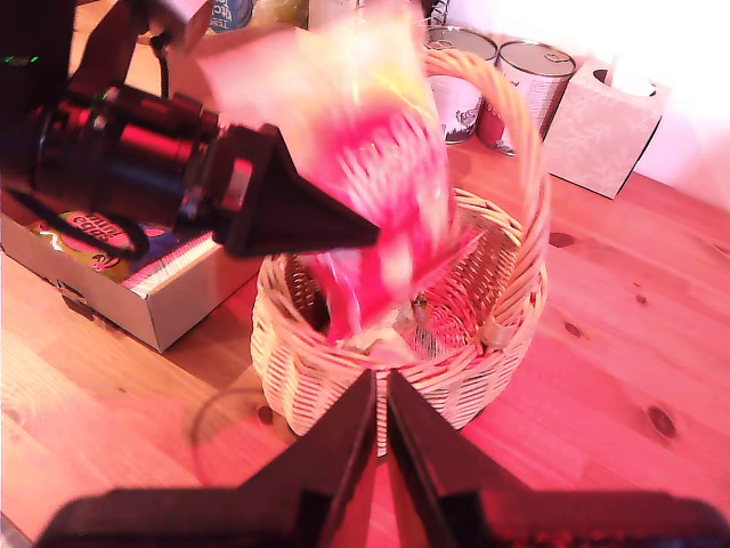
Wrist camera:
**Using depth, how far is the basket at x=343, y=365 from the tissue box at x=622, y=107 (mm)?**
494 millimetres

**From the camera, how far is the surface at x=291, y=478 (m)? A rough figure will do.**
0.08 metres

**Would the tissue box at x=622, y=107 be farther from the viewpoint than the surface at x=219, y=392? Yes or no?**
Yes

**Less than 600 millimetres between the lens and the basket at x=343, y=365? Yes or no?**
Yes

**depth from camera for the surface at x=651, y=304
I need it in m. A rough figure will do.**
0.54 metres

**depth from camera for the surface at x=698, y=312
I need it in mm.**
543 millimetres

